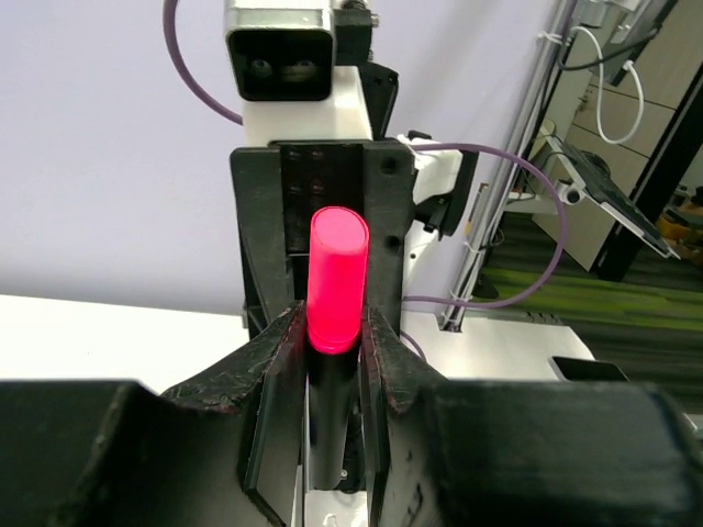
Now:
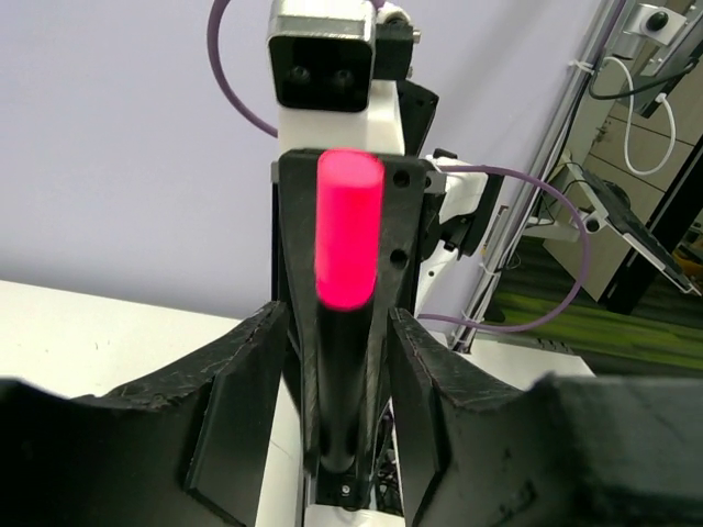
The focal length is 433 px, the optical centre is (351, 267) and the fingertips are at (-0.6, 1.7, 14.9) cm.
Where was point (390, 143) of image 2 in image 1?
[357, 128]
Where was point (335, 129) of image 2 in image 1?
[300, 119]
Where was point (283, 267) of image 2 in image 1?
[248, 263]
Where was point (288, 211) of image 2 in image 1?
[245, 207]
